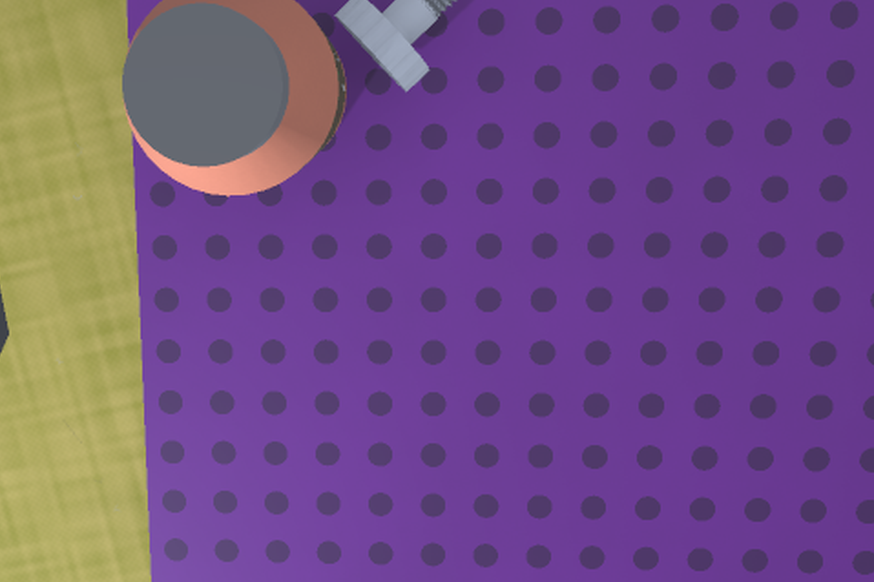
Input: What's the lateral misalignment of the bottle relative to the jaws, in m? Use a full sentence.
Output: The side-to-side move that centers the gripper on the bottle is 0.034 metres left.
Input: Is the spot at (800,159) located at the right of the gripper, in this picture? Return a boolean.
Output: True
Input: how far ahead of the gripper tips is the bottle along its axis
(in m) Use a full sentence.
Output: The gripper's remaining advance to be level with the bottle is 0.072 metres.
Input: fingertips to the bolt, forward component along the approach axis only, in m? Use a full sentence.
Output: Measured along the approach axis, the fingertips are short of the bolt by 0.150 metres.
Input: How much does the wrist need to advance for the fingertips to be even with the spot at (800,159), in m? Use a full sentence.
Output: For the fingertips to be even with the spot at (800,159), the arm must advance 0.147 metres.
